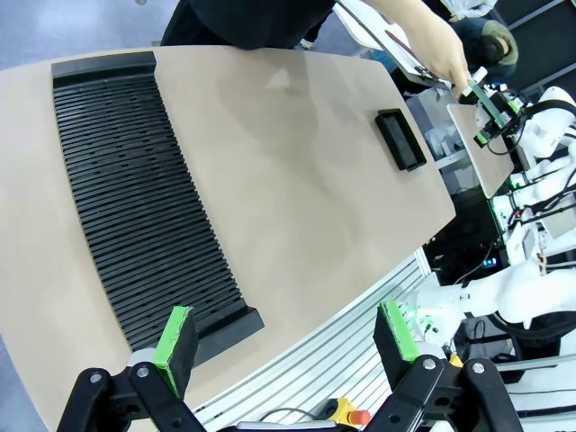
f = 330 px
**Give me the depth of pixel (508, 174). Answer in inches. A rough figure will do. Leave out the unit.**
86

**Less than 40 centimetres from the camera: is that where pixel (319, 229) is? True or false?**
False.

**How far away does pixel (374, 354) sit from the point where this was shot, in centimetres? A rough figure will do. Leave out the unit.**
83

